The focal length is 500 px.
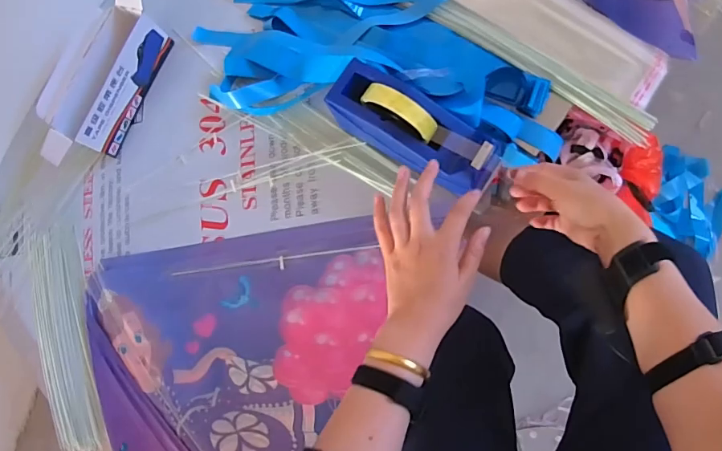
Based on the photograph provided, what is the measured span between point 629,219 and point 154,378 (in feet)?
2.089

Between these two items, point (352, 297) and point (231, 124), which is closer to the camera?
point (352, 297)

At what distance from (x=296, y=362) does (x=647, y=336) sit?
1.380 ft

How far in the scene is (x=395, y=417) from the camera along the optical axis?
1.335 ft

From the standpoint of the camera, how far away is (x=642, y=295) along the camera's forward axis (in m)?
0.368

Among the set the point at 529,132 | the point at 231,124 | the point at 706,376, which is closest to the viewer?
the point at 706,376

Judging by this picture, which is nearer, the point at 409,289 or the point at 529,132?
the point at 409,289

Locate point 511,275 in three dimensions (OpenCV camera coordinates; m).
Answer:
(0.190, 0.065, 0.609)

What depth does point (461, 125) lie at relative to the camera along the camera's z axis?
1.786 ft

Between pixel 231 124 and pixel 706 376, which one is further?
pixel 231 124

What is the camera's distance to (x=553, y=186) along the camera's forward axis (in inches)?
17.79

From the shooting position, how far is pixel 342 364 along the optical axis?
23.57 inches

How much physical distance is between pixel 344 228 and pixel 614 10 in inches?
18.80

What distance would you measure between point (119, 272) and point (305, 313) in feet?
1.004

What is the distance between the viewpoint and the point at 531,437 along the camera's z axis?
94.2cm

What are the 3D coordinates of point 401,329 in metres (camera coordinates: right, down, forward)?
(0.036, 0.096, 0.450)

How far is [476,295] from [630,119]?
0.623m

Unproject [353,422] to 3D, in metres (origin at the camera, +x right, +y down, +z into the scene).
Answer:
(-0.011, 0.166, 0.397)

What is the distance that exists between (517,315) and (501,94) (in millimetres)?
588

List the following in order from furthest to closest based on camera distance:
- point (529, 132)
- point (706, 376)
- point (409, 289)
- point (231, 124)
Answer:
point (231, 124)
point (529, 132)
point (409, 289)
point (706, 376)

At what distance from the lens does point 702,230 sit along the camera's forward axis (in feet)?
2.991

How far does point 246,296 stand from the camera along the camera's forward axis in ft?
2.103

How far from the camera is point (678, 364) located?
0.320m
